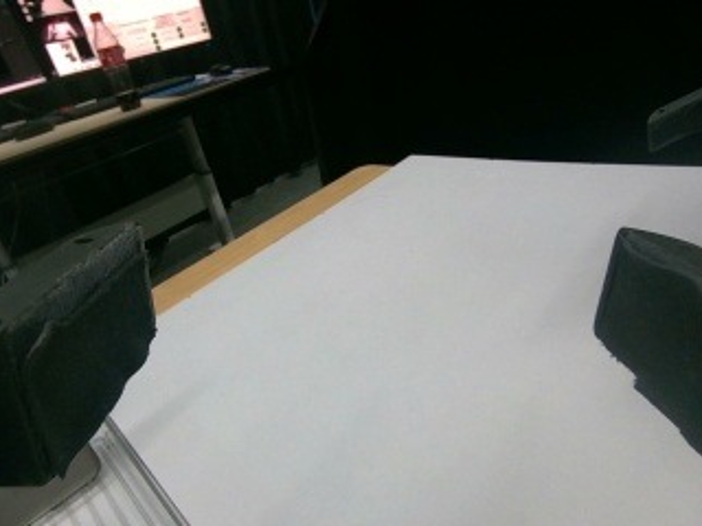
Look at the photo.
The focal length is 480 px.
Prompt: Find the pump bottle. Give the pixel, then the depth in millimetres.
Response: I can't tell, because I don't see any pump bottle.

